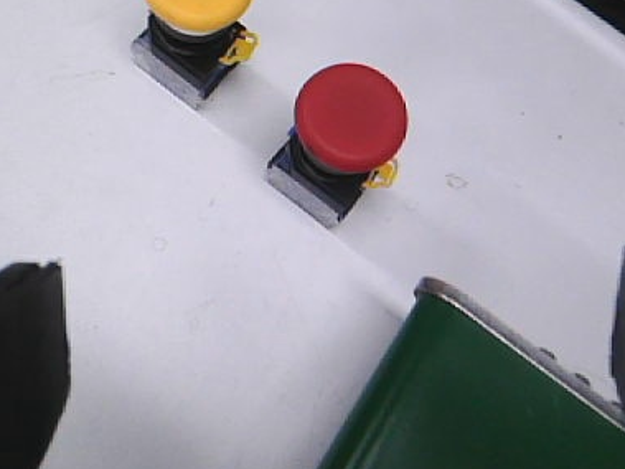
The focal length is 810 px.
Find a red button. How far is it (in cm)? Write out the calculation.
Location: (352, 119)
Endpoints: (296, 118), (406, 118)
Span in pixels = 406 − 296 = 110 px
Actual span ≈ 3.7 cm
Depth = focal length × actual span ÷ span in pixels = 810 × 3.7 ÷ 110 = 27.2 cm
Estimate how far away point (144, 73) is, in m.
0.34
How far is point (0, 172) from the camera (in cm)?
30.7
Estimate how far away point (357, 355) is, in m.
0.31
